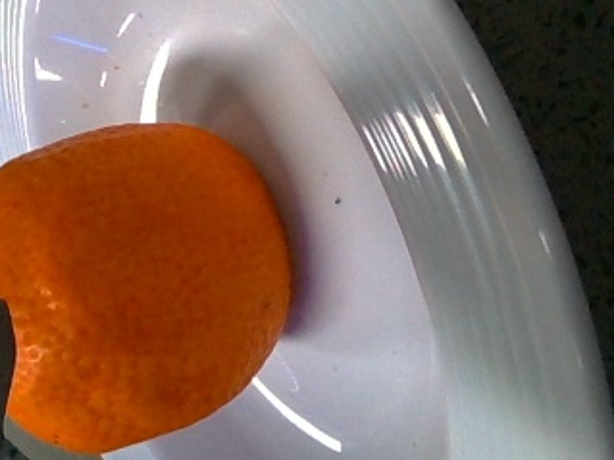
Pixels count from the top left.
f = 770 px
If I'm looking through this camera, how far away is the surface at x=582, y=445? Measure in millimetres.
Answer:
approx. 84 millimetres
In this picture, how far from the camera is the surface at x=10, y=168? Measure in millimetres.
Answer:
approx. 150 millimetres
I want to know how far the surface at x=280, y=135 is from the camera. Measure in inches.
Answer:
approx. 6.2 inches
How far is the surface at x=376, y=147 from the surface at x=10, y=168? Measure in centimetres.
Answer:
approx. 8.7 centimetres
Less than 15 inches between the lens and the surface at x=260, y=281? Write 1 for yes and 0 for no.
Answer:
1
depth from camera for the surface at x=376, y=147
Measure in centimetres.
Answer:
approx. 9.6 centimetres
